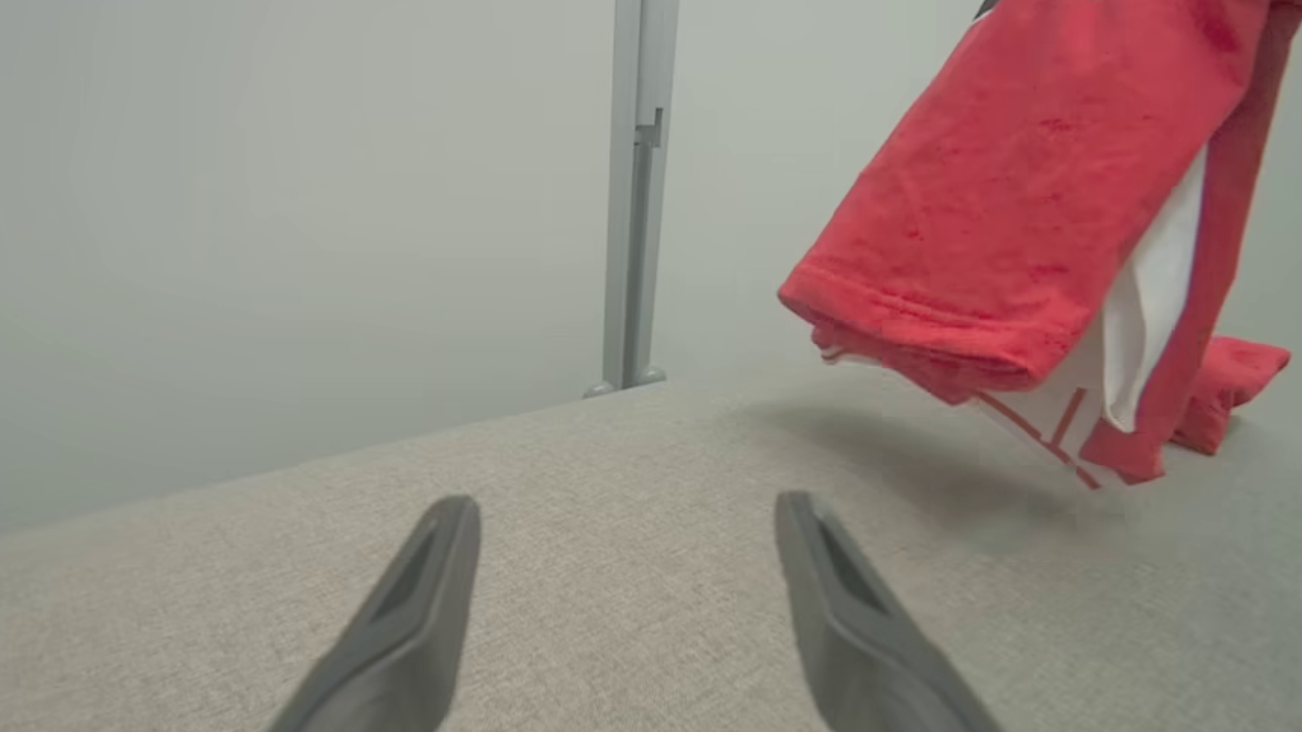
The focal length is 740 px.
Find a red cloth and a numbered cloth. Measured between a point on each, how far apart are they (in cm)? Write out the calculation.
Red cloth: pixel (1242, 366), depth ≈ 39.3 cm
Numbered cloth: pixel (1020, 264), depth ≈ 26.3 cm
Difference in the image plane ≈ 19.0 cm
Depth difference = 39.3 - 26.3 = 13.0 cm
Total distance = √(difference in the image plane² + depth difference²) = √(19.0² + 13.0²) = 23.0 cm
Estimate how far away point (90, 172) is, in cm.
45.1
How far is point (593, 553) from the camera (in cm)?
25.7
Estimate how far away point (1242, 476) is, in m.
0.368
